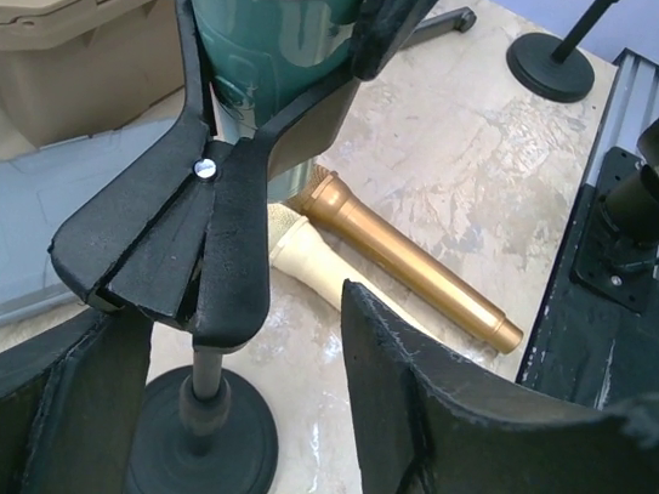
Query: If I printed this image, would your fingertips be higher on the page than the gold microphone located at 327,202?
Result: no
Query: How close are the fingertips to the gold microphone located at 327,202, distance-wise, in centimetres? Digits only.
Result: 29.4
